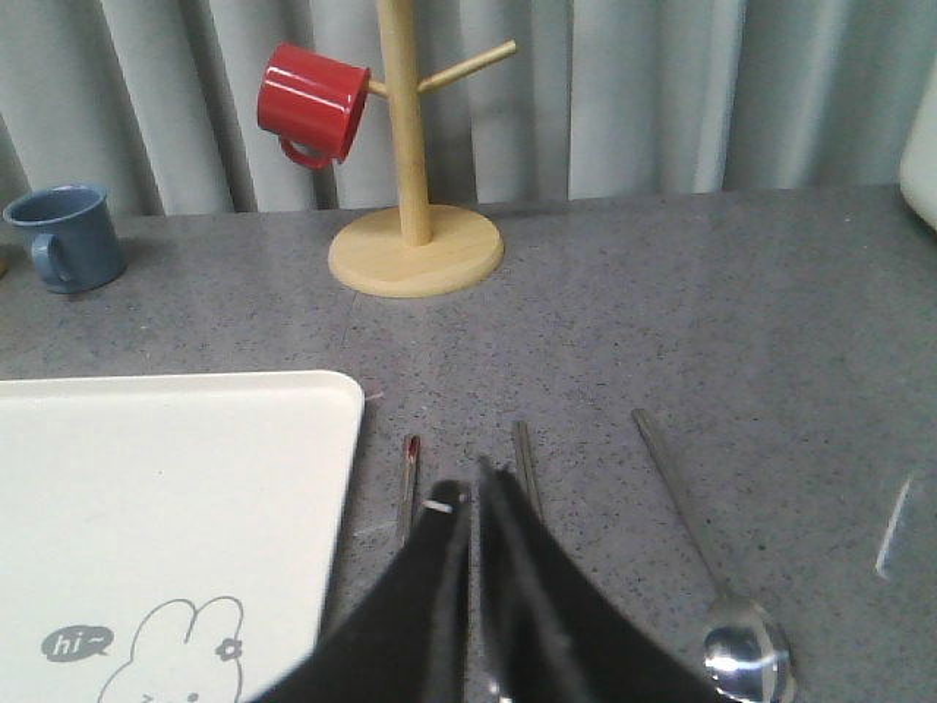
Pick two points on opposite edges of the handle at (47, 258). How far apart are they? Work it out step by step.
Actual size ≈ 4.1 cm
Edge pixels: (38, 234), (58, 283)
Size in pixels = √((58 − 38)² + (283 − 234)²) = 53 px
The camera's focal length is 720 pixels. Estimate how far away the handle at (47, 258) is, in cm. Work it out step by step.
Distance = focal length × actual size / size in pixels = 720 × 4.1 / 53 = 55.7 cm
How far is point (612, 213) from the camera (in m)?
0.67
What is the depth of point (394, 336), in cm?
52.1
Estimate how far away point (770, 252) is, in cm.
59.0
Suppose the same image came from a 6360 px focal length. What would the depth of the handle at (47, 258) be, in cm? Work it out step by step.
Distance = focal length × actual size / size in pixels = 6360 × 4.1 / 53 = 492.0 cm
